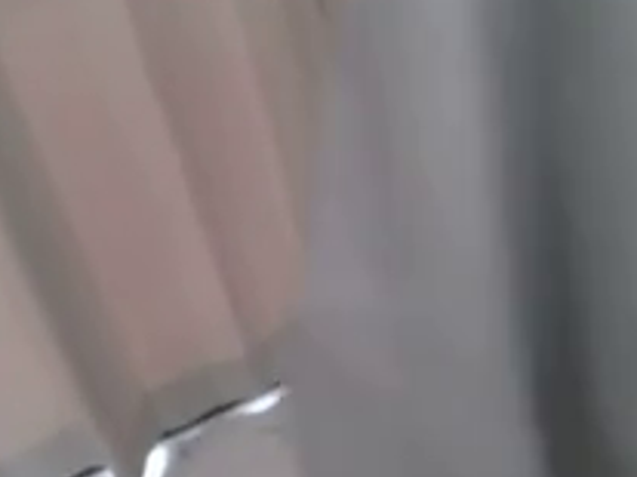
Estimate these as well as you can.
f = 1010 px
How far off is pixel 29,20 from pixel 186,127? Use m. Digits only.
Answer: 0.24
Pixel 229,416 and pixel 300,4: distance? Use m. Digits only.
Answer: 0.63
What's the depth to pixel 1,315? Use m. Digits only.
Answer: 1.25
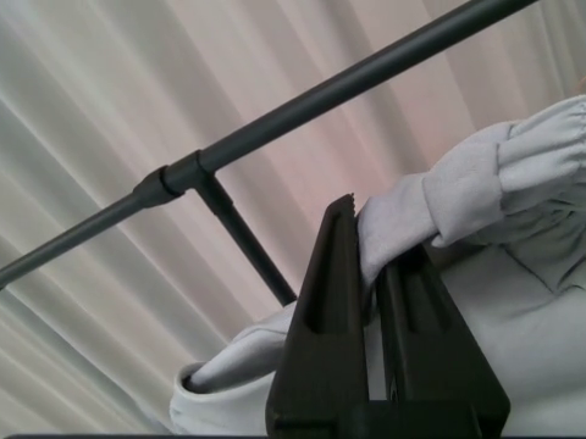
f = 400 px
How far off is pixel 241,94 from pixel 81,53? Use m. Digits only.
Answer: 0.43
Pixel 150,145 and pixel 526,18: distance? Use m. Digits only.
Answer: 1.03
What's the depth to pixel 446,137? Use m. Digits only.
Answer: 1.02
